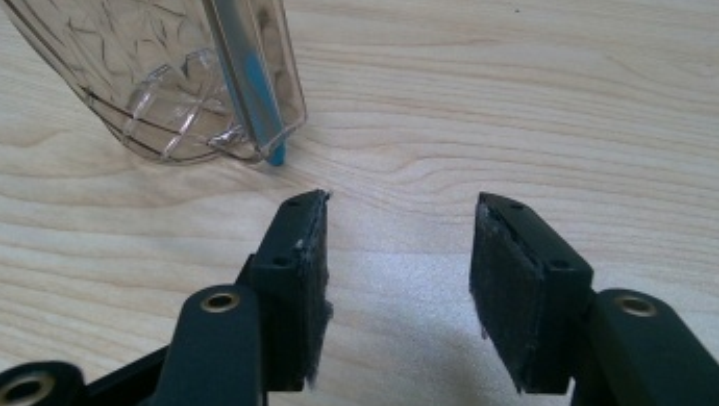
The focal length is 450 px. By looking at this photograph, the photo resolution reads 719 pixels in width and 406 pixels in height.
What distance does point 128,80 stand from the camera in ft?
0.456

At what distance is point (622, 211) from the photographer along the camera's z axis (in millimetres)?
143

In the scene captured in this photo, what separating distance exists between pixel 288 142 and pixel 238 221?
38 millimetres

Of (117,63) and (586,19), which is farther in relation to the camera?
(586,19)

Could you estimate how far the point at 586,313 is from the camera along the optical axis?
0.234ft

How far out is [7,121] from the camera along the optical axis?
20.3cm

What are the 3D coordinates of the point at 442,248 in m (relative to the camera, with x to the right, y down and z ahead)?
(0.026, 0.015, 0.143)

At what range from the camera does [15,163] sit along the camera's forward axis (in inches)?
7.39

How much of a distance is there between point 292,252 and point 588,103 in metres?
0.142

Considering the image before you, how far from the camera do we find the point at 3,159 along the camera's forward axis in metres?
0.190

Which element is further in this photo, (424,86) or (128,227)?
(424,86)

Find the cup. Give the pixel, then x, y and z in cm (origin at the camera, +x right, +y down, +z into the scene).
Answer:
[151,59], at (-6.1, -4.2, 13.3)

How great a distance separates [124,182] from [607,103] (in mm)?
186

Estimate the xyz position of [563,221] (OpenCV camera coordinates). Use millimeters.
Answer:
(65, 6, 144)

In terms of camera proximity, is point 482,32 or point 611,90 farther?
point 482,32

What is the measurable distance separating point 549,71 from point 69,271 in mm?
193

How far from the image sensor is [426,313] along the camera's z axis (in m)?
0.132

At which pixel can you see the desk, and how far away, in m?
(399, 138), 0.171 m

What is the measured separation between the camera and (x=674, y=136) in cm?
15.7
